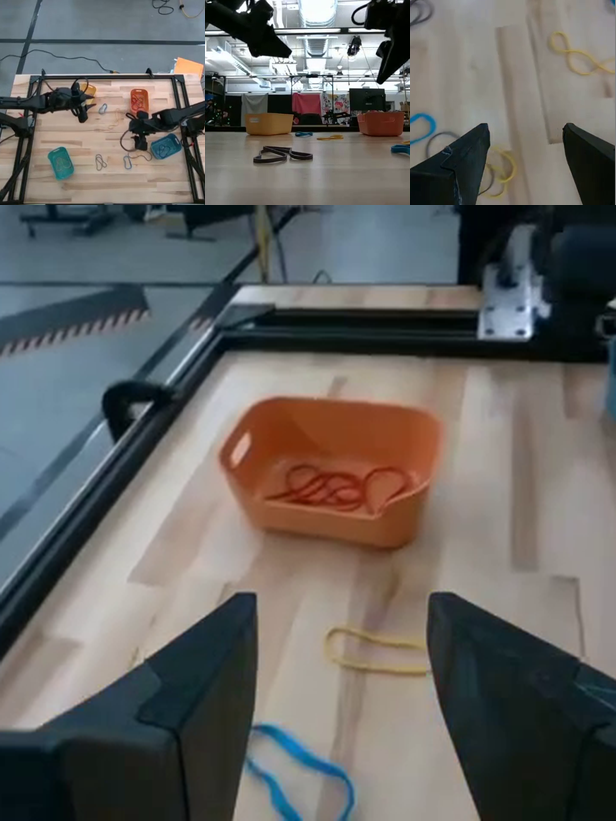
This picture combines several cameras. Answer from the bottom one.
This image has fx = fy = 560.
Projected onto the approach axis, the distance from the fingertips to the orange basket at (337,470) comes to 0.35 metres.
